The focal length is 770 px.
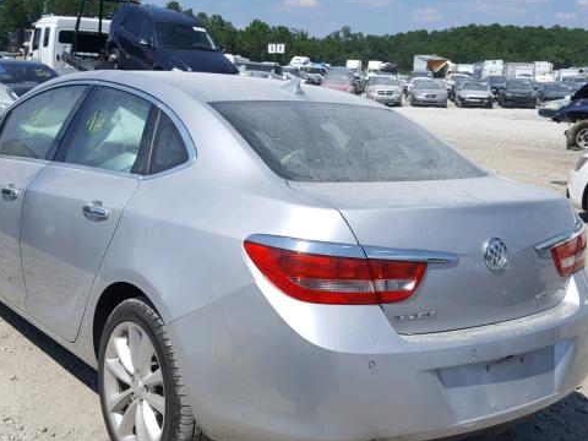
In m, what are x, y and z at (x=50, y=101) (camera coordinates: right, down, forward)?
(-1.32, -0.65, 4.20)

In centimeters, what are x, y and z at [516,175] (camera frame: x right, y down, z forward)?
(360, -73, 1256)

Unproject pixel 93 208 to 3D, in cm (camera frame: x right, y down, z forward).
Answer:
(-85, -5, 328)

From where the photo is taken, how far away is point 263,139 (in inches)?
123

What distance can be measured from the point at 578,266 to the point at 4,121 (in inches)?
130

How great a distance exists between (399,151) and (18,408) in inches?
85.3

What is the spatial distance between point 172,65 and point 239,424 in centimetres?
1331

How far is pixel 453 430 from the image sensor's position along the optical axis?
2606 mm

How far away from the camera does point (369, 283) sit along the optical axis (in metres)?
2.51

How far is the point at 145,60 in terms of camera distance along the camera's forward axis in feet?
51.7

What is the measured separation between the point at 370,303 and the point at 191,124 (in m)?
1.13

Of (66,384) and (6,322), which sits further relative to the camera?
(6,322)

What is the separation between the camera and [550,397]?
2.91 meters

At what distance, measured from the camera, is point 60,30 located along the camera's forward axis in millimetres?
19399

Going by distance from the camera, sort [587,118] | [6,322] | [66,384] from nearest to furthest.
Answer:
1. [66,384]
2. [6,322]
3. [587,118]

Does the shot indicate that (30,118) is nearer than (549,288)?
No

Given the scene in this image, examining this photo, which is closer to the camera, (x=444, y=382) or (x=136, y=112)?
(x=444, y=382)

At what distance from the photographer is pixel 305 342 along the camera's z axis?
245 cm

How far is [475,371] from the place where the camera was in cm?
267

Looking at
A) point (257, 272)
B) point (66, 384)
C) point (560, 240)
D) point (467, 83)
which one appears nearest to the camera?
point (257, 272)

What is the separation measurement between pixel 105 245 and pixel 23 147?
137 centimetres

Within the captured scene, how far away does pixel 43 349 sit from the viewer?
4.44m

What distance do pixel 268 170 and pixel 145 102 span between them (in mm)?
870
